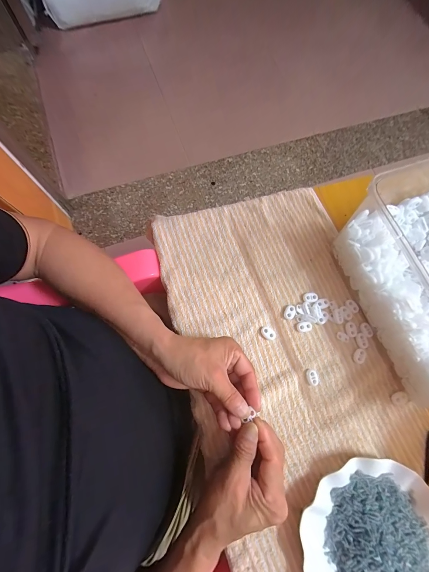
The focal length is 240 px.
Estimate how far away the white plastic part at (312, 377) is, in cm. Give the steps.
Endpoints: (309, 369), (315, 386)
Real size: about 2.5 cm
Size in pixels = sqrt((315 - 309)^2 + (386 - 369)^2) = 18 px
Distance = focal length * real size / size in pixels = 240 * 2.5 / 18 = 33.3 cm
